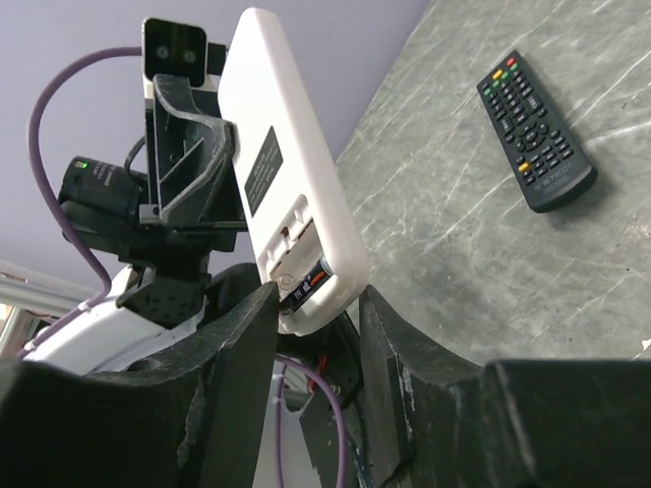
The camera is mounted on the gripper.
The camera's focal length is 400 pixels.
Would you say the black remote located at (x=552, y=168) is left or right of the gripper? Use a full sentence. -> Relative to my fingers, the black remote located at (x=552, y=168) is on my right.
What is the projected distance from the fingertips to the black remote located at (x=552, y=168) along the approach direction? Use a full sentence. -> Only counting the approach direction, the black remote located at (x=552, y=168) is forward of the fingertip plane by 13.8 cm.
What side-to-side motion aligns the claw with the grey-and-black battery located at (x=319, y=273)? Use a full sentence. -> Measured left/right from the fingertips, the grey-and-black battery located at (x=319, y=273) sits 0.1 cm right.
